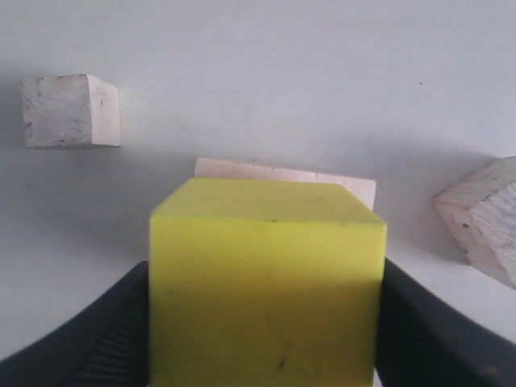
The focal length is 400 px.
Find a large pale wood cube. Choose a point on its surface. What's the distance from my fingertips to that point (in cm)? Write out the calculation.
Where the fingertips would meet: pixel (261, 290), depth ≈ 12.0 cm
Large pale wood cube: pixel (70, 110), depth ≈ 22.0 cm
Ahead = object depth - fingertip depth = 22.0 - 12.0 = 10.0 cm
Right of the fingertips ≈ -10.4 cm
Down from the fingertips ≈ -7.1 cm
Total distance = √(ahead² + right² + down²) = √(10.0² + (-10.4)² + (-7.1)²) = 16.1 cm
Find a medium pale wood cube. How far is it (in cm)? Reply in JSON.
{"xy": [363, 189], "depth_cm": 17.1}
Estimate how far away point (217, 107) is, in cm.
25.5
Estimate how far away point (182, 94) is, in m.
0.256
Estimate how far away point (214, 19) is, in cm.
25.2
